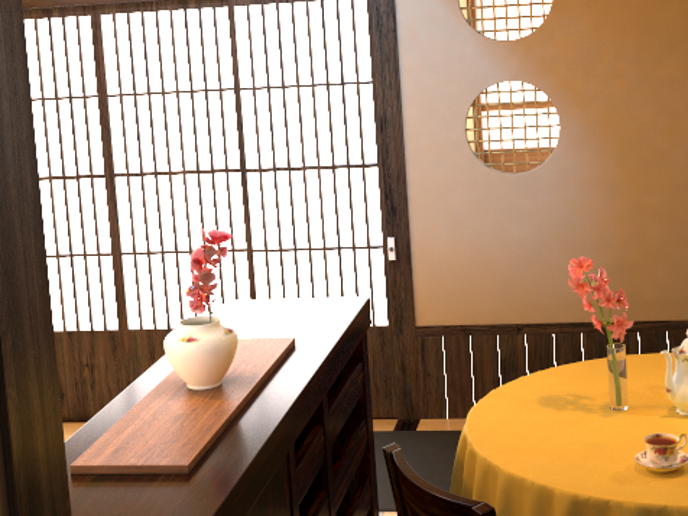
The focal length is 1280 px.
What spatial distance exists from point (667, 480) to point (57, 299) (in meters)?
5.90

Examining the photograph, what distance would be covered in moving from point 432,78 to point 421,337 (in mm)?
1191

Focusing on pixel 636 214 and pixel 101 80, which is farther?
pixel 101 80

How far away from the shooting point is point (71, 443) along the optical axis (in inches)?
121

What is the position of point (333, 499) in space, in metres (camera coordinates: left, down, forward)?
(0.03, 0.68, 3.71)

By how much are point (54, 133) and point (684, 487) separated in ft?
19.5

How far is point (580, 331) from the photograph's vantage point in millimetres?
5789

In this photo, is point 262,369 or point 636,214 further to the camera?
point 636,214

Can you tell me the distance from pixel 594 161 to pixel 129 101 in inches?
140

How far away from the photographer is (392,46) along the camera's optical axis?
568 centimetres

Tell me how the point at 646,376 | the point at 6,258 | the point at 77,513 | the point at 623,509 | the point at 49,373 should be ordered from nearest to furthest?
the point at 6,258, the point at 49,373, the point at 77,513, the point at 623,509, the point at 646,376

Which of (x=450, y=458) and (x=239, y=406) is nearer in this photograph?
(x=239, y=406)

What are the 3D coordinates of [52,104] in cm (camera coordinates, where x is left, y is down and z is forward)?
(188, -99, 832)

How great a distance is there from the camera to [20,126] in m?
1.99

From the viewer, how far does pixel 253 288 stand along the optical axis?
607 cm

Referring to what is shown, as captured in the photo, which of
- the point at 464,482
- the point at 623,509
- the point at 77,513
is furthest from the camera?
the point at 464,482

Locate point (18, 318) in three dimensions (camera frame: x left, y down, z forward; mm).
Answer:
(493, 90, 1981)

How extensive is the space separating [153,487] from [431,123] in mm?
3267

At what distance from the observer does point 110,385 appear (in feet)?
20.8

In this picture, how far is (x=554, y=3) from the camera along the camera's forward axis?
18.1 feet

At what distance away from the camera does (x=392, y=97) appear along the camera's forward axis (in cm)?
572

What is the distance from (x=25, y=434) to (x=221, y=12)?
20.0 feet

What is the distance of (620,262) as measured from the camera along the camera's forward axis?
5.69 metres
